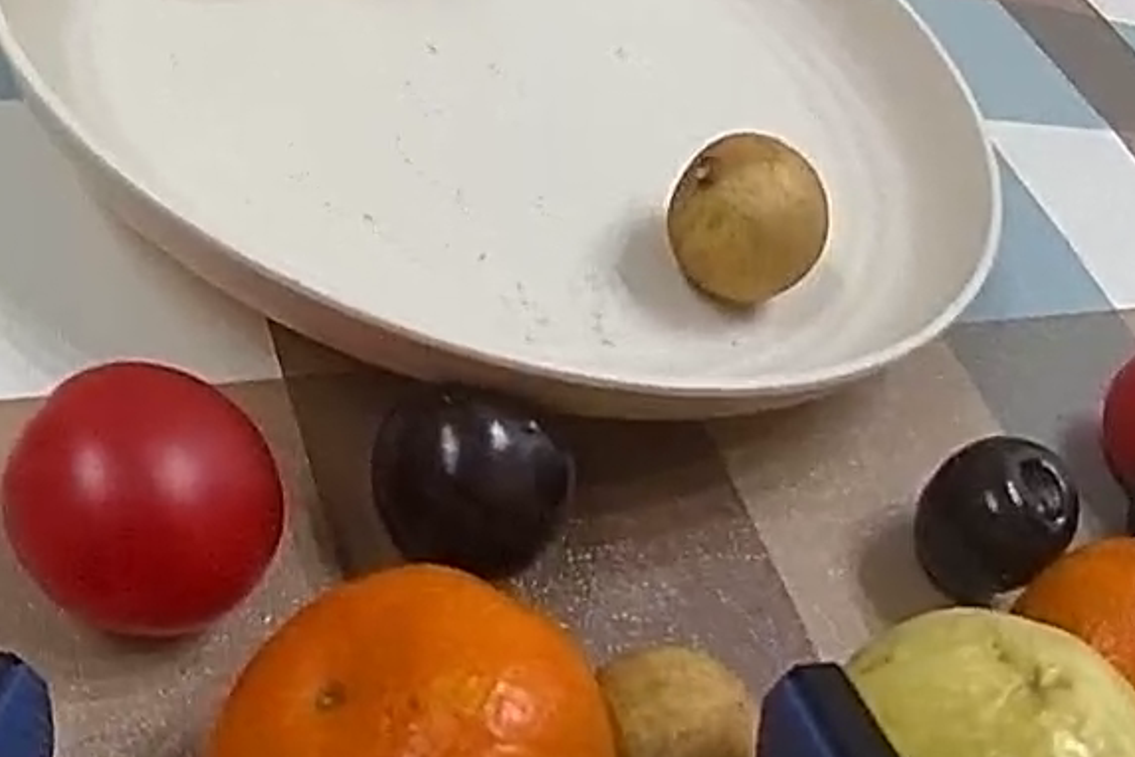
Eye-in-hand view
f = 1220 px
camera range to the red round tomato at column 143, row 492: 12.7cm.
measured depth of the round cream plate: 21.3cm.
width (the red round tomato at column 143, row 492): 3.0cm.
